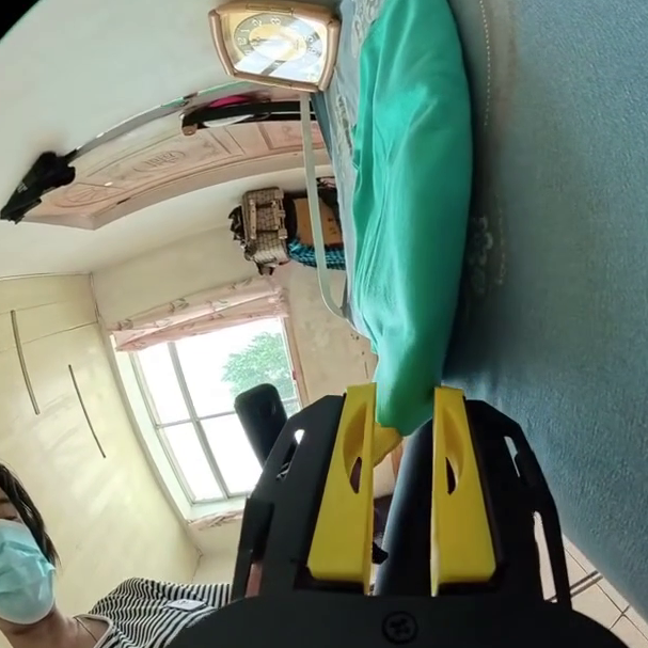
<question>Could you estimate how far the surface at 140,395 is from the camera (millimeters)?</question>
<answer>About 4840 millimeters</answer>
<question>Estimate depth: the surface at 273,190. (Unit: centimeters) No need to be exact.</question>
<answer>About 309 centimeters</answer>
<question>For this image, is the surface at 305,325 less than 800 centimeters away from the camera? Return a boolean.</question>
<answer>True</answer>
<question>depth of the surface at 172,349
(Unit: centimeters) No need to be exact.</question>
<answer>About 467 centimeters</answer>
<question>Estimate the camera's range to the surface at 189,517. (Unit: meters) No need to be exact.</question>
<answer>About 4.95 meters</answer>
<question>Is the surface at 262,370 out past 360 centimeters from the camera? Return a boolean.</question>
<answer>True</answer>
